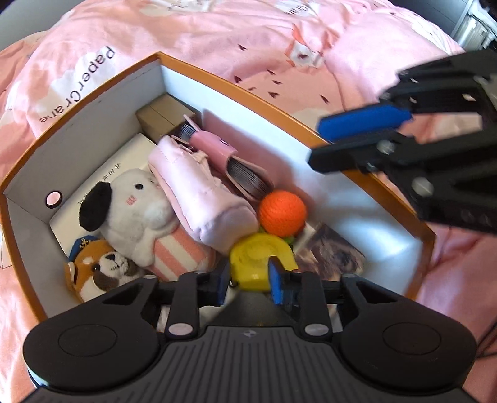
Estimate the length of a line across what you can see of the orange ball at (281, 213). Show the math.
Actual span ≈ 4.5 cm
Edge pixels: (259, 206), (305, 221)
Span in the image = √((305 - 259)² + (221 - 206)²) = 48 px
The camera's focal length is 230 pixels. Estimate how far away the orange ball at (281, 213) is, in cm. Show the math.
Depth = focal length × actual span / span in the image = 230 × 4.5 / 48 = 21.6 cm
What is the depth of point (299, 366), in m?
0.046
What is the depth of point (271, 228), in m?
0.198
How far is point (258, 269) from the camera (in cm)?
16.9
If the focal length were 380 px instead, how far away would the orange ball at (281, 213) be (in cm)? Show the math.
Depth = focal length × actual span / span in the image = 380 × 4.5 / 48 = 35.6 cm
